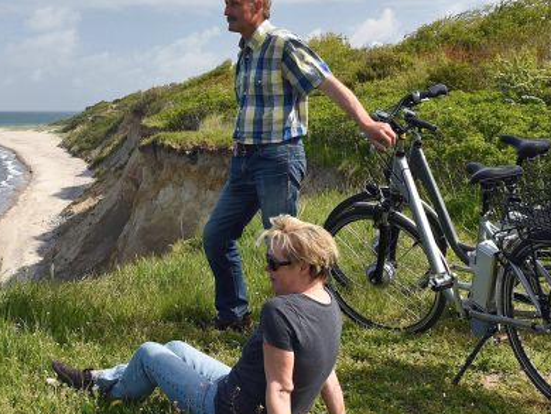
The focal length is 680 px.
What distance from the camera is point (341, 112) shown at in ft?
44.2

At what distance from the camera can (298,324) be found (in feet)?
12.1

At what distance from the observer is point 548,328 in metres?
4.66

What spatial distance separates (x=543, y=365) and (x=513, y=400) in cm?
66

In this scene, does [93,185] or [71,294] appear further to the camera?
[93,185]

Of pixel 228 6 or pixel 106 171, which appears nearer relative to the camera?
pixel 228 6

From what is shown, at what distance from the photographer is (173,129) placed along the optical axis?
2209 centimetres

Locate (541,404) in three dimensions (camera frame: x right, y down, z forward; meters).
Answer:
(1.74, 1.30, 4.84)

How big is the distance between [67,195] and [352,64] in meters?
25.6

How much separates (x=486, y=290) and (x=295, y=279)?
5.83 ft

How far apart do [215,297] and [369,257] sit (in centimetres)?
141

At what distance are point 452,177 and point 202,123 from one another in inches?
434

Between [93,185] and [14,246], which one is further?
[93,185]

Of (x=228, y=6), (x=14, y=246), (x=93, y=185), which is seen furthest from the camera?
(x=93, y=185)

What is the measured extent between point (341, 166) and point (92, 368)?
8.30 m

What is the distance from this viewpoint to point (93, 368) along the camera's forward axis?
4.90 m

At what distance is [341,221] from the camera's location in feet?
19.7

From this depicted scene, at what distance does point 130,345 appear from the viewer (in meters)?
5.33

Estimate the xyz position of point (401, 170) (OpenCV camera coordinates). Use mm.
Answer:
(967, -293, 5396)

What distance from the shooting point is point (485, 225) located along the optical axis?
5.11 m

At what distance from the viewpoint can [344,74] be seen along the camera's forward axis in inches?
794

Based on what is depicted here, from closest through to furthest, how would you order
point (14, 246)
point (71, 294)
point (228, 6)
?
point (228, 6)
point (71, 294)
point (14, 246)

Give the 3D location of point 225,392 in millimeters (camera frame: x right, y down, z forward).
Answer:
(-292, 1039, 3897)
